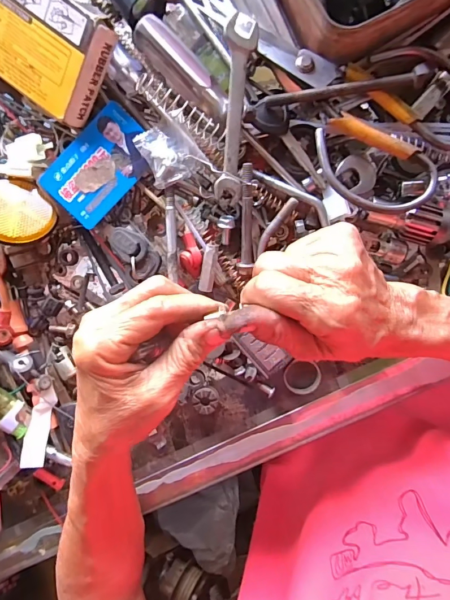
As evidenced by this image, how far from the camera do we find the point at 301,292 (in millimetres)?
198

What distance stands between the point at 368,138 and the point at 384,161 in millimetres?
29

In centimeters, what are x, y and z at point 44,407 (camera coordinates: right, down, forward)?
(-15.1, 9.0, 31.2)

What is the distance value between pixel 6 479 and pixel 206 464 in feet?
0.561

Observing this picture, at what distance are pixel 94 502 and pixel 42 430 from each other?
0.268 feet

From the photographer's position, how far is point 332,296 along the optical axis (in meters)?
0.196

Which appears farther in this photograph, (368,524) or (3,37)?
(368,524)

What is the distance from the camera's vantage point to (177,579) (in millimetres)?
1030

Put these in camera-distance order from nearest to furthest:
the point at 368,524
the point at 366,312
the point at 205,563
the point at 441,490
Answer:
the point at 366,312
the point at 441,490
the point at 368,524
the point at 205,563

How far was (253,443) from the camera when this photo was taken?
1.080ft

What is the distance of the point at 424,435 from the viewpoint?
0.324 metres

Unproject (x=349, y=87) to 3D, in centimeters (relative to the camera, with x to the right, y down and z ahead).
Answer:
(8.5, -14.6, 25.6)

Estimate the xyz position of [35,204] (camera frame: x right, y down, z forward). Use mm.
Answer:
(-149, -75, 293)

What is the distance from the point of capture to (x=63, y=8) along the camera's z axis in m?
0.246

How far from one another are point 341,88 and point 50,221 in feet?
0.774

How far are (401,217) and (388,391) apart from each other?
0.476 feet

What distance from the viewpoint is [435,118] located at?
11.22 inches

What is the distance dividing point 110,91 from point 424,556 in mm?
404

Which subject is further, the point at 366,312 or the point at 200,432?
the point at 200,432

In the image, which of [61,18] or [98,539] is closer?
[61,18]

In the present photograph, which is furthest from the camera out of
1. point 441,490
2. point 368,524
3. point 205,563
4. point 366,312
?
point 205,563

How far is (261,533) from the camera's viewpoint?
0.387 meters

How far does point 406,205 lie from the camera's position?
0.878 ft
